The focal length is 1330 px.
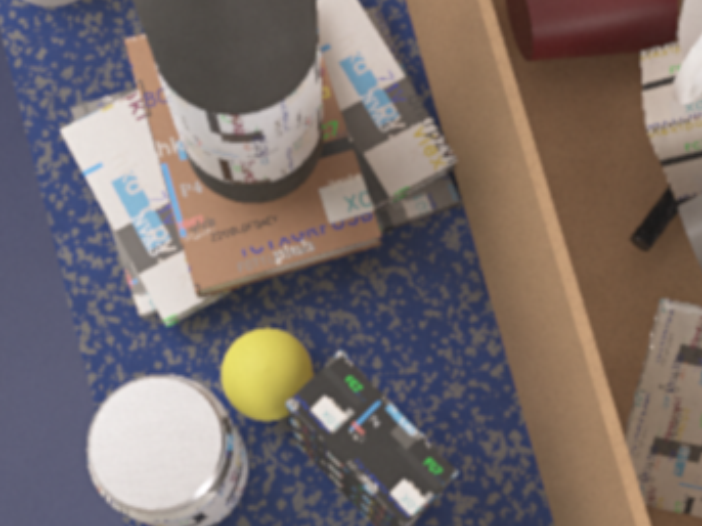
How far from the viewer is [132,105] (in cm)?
87.0

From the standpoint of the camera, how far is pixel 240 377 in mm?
800

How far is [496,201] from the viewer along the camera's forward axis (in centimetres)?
76.3

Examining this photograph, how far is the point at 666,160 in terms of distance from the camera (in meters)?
0.813

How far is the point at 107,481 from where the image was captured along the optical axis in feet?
2.304

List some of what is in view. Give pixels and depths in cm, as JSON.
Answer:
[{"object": "ball", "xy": [265, 373], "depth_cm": 79.6}, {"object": "box", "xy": [367, 447], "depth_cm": 66.2}]

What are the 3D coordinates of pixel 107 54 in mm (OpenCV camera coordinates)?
(-167, -143, 907)

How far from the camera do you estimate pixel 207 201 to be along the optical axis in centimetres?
83.3

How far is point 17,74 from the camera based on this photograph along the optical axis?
0.903 meters

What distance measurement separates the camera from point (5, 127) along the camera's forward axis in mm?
1877

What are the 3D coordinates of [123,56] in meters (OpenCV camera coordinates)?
(-0.155, -0.141, 0.906)
